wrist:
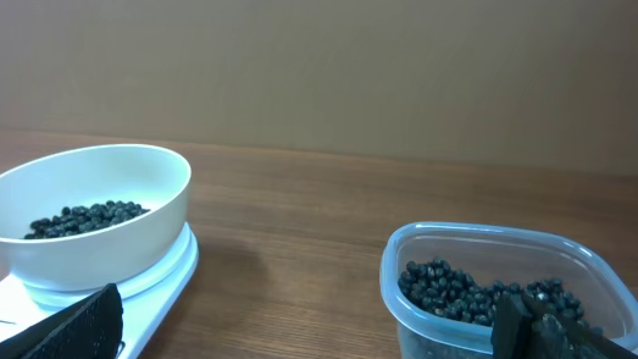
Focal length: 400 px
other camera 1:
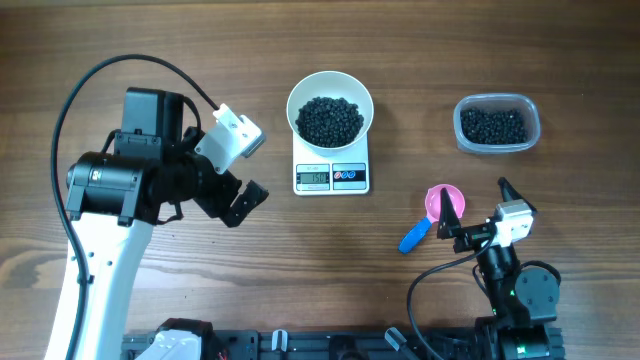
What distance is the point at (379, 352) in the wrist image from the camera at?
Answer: 309 mm
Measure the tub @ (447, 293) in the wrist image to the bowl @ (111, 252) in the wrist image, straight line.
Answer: 253 mm
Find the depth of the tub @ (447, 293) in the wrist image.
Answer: 313 mm
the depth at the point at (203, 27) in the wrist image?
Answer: 584 mm
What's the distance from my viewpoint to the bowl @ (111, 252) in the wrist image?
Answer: 281 mm
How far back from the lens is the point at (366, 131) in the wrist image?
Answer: 616 mm
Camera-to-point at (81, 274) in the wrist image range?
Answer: 281 mm
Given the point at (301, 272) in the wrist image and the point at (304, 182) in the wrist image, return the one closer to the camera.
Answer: the point at (301, 272) in the wrist image
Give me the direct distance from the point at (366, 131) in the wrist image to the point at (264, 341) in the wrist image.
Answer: 380 mm
